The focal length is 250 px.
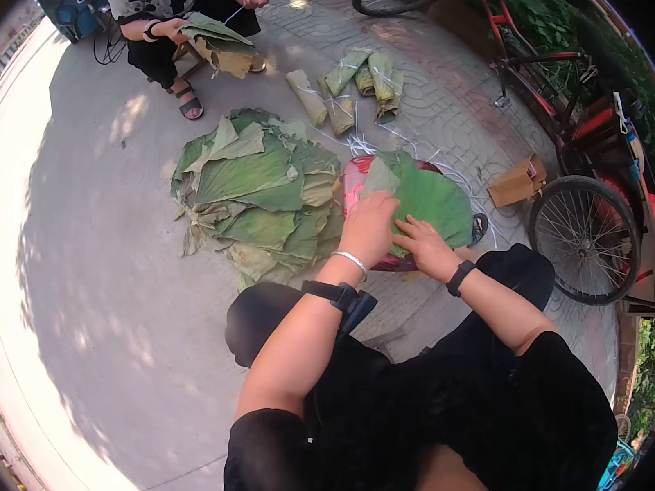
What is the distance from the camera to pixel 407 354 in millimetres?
807

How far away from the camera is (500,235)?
850mm

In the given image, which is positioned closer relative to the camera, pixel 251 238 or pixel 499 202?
pixel 251 238

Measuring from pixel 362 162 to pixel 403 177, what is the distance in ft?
0.336

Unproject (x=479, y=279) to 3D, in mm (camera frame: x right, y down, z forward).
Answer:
(272, 58, 386)

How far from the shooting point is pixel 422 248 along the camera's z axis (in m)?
0.454

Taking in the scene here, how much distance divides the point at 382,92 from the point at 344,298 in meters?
0.805

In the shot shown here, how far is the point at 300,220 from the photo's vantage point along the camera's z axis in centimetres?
72.9

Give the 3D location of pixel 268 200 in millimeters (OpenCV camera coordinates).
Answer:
(-167, -129, 694)

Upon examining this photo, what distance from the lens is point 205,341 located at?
0.763 metres

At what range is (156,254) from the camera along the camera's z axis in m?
0.774

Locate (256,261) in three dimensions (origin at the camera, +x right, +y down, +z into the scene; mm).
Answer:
(-219, 49, 760)

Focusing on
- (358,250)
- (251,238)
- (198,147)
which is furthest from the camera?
(198,147)

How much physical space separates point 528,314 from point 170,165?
1.190 metres

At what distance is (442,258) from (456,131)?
0.788 m

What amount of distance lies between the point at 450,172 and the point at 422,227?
0.545 metres

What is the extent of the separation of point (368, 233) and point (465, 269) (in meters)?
0.203

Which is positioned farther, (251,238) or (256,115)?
(256,115)

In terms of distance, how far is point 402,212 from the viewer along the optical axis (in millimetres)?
548

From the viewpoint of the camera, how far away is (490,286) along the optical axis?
0.367m

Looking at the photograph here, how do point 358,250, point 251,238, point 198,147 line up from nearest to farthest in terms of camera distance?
point 358,250, point 251,238, point 198,147

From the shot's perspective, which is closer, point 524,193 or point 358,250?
point 358,250

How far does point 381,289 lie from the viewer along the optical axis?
849mm
